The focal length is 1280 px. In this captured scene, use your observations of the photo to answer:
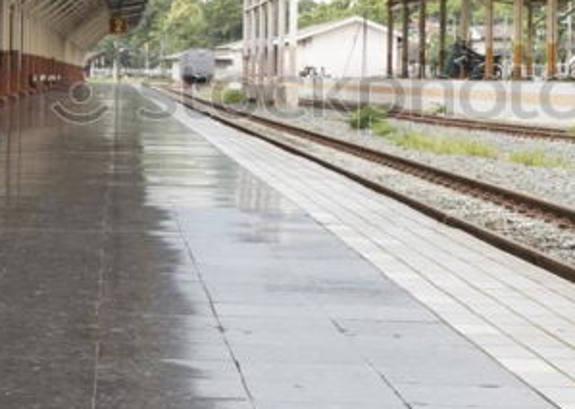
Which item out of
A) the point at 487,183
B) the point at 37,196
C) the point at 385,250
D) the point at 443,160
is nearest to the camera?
the point at 385,250

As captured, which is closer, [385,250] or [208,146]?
[385,250]

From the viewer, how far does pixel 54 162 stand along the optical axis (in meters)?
14.8

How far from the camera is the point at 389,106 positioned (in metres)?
40.2

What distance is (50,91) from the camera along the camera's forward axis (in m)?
57.9

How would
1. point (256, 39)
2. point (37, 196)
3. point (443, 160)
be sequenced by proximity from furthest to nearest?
point (256, 39) > point (443, 160) > point (37, 196)

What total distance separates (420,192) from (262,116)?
73.3 feet

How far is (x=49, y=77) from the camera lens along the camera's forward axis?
63.5 metres

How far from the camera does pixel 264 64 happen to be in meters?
54.4

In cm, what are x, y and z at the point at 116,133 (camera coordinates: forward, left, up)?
(2204, 293, 122)

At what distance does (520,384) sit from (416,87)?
116 ft

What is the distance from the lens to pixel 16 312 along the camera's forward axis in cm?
561

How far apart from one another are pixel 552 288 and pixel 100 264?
98.9 inches

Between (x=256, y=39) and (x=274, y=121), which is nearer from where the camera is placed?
(x=274, y=121)

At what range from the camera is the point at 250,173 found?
14.4m

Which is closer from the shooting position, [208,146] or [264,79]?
[208,146]

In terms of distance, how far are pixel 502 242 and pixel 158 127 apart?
16848mm

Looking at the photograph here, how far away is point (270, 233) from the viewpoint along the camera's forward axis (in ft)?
29.3

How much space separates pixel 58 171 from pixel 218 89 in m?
46.2

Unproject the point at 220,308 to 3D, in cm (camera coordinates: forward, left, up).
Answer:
(589, 30, -47)

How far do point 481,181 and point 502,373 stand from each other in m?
8.78

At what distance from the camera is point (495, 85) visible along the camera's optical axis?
105 feet

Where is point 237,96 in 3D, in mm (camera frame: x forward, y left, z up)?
(51008, 1993, 4298)
